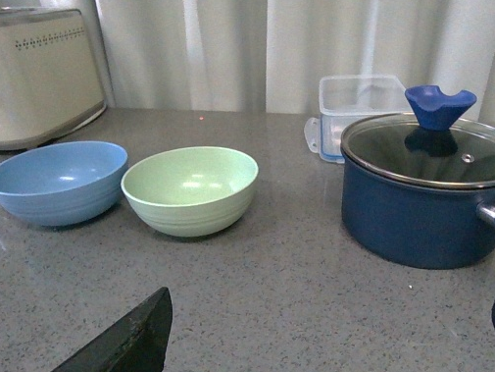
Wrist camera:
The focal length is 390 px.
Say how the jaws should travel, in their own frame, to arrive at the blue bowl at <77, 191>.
212 mm left, 98 mm down, 250 mm forward.
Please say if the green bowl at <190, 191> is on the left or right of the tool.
Left.
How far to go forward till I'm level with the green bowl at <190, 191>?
317 mm.
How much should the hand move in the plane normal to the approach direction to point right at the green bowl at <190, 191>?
124 mm left, 133 mm down.
